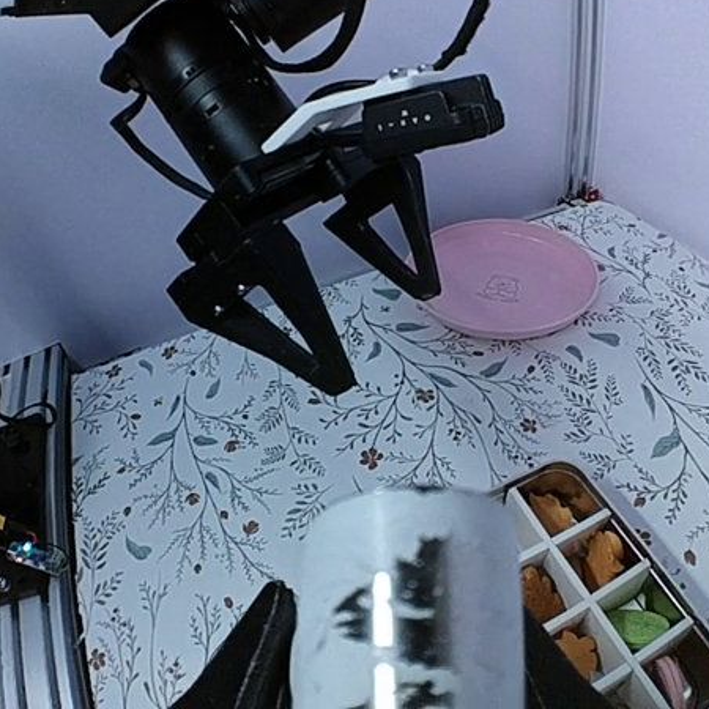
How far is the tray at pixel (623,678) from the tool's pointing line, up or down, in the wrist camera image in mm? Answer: down 166
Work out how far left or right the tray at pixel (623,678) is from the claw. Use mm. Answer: right 124
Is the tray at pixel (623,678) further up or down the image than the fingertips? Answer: down
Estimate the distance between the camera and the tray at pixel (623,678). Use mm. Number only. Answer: 214
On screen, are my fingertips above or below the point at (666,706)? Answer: above
